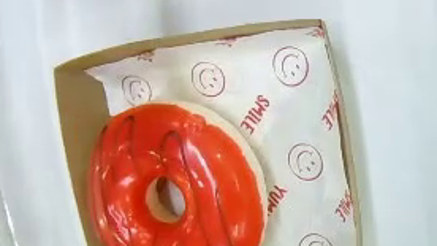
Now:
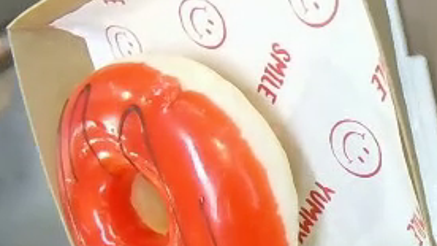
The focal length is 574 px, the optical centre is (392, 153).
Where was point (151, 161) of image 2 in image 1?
moved
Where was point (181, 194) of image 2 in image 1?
moved
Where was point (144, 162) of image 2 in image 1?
moved
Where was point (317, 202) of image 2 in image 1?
moved
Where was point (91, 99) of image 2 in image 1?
moved
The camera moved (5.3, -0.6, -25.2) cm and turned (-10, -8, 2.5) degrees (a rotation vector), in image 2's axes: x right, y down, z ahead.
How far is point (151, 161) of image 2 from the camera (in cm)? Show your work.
Same point in image 1: it moved, so can't triangulate
Estimated depth ≈ 14.5 cm
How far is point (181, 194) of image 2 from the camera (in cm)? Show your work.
Same point in image 1: it moved, so can't triangulate
Estimated depth ≈ 14.3 cm
